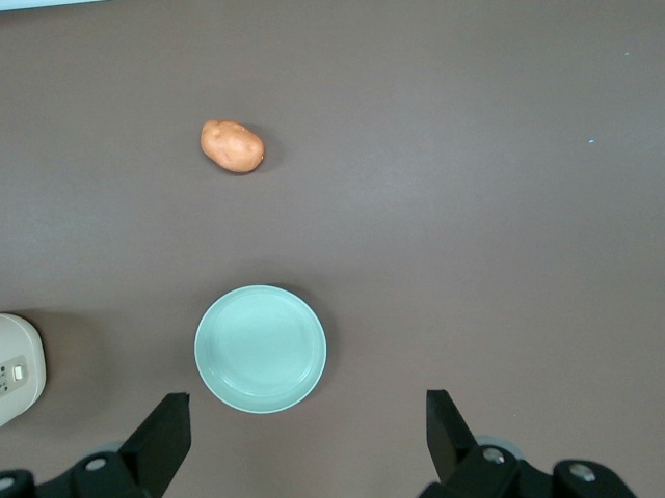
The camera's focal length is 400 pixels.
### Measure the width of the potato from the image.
0.063 m

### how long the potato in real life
0.091 m

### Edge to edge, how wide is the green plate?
0.198 m

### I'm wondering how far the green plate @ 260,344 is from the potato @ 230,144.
0.303 m

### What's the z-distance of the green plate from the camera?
0.621 m

